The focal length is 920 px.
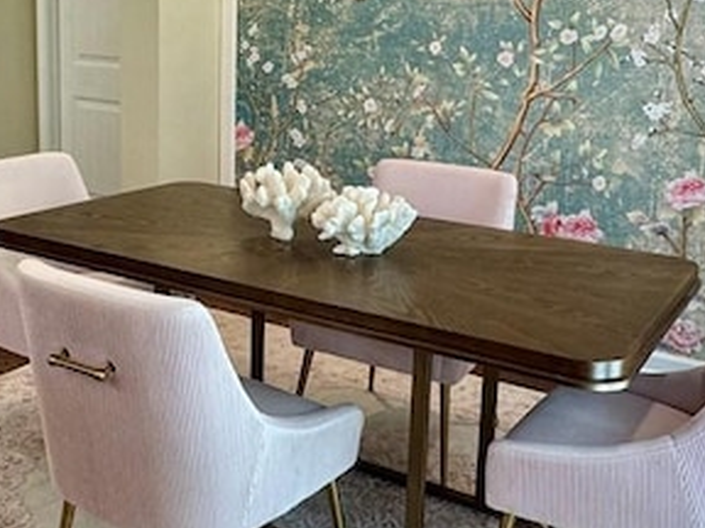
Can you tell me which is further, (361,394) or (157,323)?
(361,394)

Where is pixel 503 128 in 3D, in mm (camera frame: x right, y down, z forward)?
(602, -556, 3729)

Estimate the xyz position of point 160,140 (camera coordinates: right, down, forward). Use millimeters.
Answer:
(-876, -564, 4071)

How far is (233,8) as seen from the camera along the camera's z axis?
4.22 metres

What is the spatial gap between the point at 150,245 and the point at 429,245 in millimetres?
729

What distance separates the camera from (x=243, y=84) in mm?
4300

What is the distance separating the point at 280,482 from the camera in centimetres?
189

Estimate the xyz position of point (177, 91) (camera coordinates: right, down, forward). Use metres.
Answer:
(-0.81, -0.80, 4.11)

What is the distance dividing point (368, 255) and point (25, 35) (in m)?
3.46

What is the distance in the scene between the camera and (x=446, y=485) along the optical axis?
9.13ft

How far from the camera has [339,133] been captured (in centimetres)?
412

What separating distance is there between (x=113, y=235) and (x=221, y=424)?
870 millimetres

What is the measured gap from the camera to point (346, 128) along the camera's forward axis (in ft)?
13.4

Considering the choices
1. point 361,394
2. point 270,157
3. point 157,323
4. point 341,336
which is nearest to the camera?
point 157,323

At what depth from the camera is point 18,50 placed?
193 inches

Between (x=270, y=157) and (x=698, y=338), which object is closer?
(x=698, y=338)

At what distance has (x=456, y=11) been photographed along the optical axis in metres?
3.71

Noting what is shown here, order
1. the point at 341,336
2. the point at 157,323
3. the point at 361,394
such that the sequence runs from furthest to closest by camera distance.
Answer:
the point at 361,394 > the point at 341,336 > the point at 157,323

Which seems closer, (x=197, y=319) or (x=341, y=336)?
(x=197, y=319)

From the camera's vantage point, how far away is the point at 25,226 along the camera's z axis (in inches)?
97.7

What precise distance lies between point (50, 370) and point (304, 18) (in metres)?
2.67

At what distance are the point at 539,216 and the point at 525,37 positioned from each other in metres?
0.71

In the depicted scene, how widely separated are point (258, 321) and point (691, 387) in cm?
117
